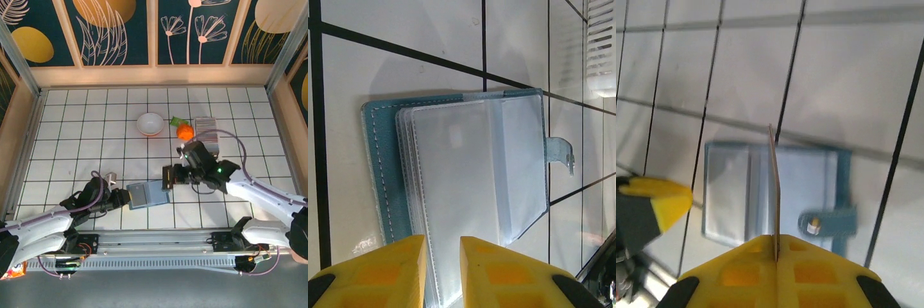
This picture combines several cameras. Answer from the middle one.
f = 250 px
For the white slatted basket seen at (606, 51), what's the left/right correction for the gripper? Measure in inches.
7.4 in right
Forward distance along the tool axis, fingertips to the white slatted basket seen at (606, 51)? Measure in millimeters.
~238 mm
